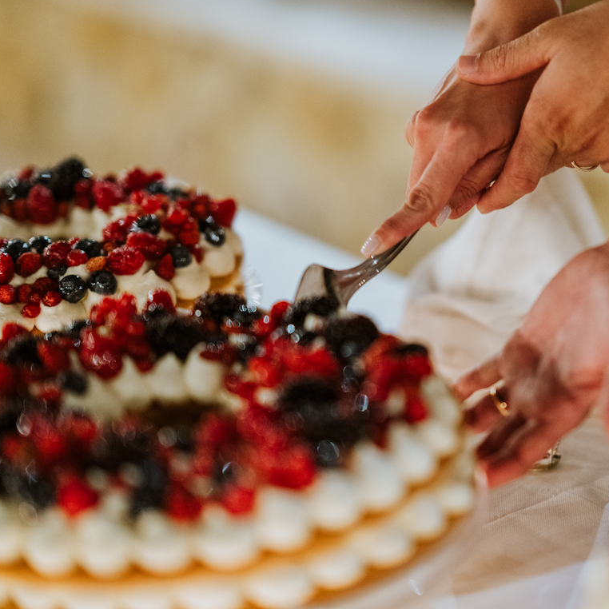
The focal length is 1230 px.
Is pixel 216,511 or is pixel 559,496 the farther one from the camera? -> pixel 559,496
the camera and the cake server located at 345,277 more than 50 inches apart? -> no
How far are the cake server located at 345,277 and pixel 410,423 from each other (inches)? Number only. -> 7.7
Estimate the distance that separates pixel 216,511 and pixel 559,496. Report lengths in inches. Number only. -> 9.1
